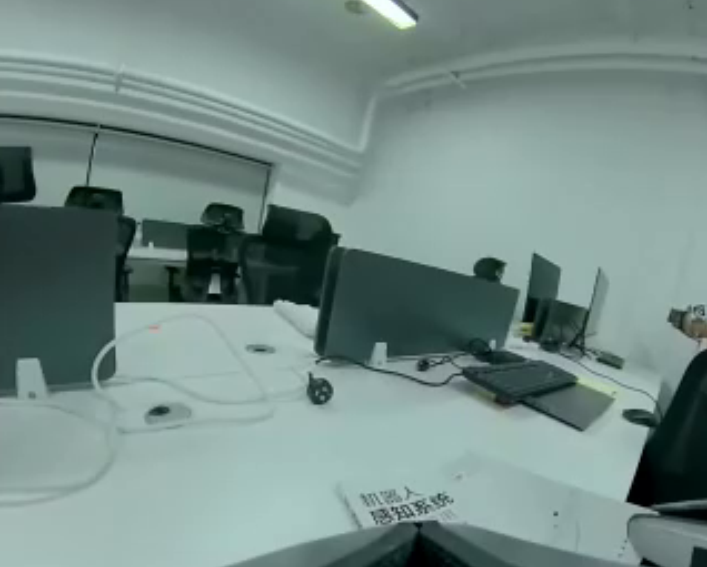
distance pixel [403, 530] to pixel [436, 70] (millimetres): 3666
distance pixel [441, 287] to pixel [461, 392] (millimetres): 294
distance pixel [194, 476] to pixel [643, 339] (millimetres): 2477
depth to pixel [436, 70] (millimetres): 2991
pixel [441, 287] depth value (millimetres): 865
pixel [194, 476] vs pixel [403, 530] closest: pixel [403, 530]
